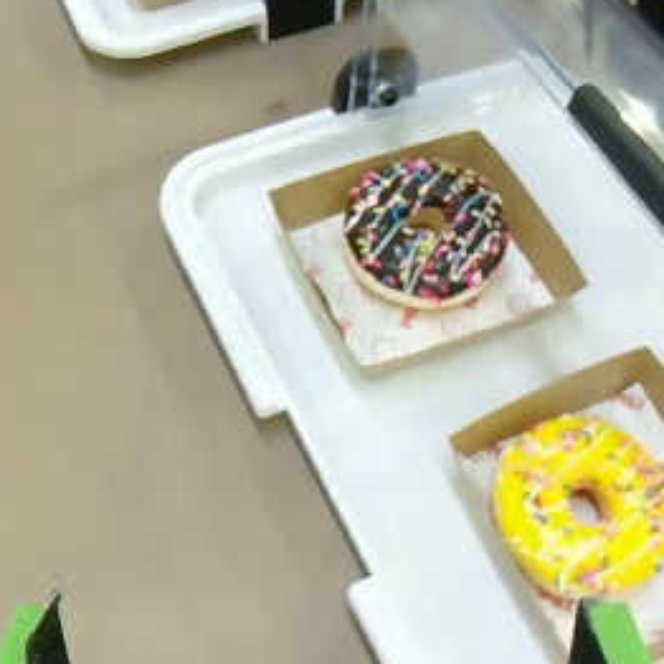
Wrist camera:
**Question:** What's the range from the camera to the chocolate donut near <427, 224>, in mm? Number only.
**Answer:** 506

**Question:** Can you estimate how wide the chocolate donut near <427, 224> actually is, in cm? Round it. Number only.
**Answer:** 9

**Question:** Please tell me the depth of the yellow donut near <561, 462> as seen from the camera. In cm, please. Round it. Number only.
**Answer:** 43

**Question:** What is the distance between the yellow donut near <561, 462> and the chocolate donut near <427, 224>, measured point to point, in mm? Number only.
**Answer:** 156

